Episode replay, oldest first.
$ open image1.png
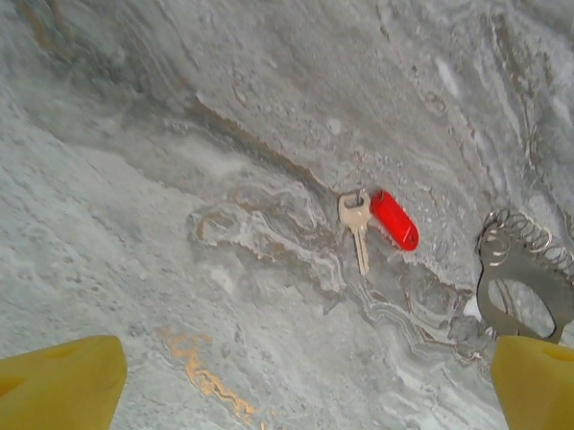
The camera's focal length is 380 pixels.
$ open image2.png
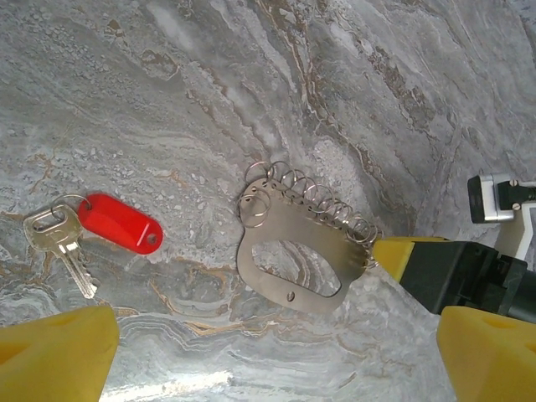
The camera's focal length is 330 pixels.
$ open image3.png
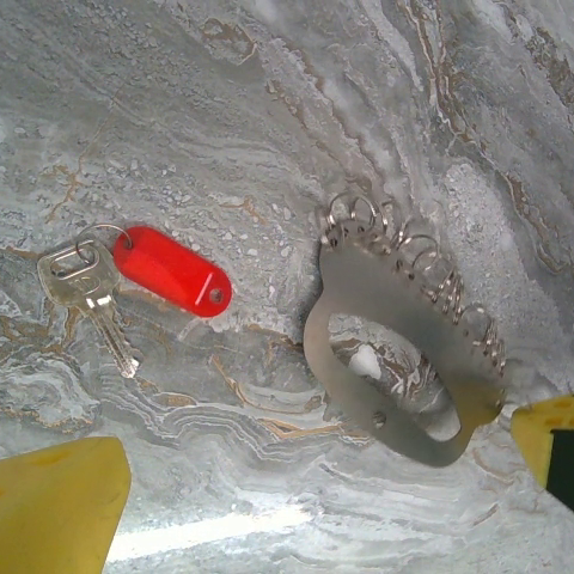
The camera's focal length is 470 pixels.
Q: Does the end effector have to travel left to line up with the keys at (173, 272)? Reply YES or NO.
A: YES
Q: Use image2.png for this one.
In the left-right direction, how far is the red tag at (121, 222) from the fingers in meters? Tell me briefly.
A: 0.087 meters to the left or so.
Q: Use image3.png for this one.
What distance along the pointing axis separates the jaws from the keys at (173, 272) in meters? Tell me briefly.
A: About 0.097 meters.
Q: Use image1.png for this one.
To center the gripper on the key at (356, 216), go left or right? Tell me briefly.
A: Right!
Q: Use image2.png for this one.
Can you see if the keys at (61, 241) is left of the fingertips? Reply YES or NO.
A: YES
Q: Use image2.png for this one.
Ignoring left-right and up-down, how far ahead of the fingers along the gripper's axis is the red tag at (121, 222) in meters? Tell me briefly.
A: 0.092 meters or so.
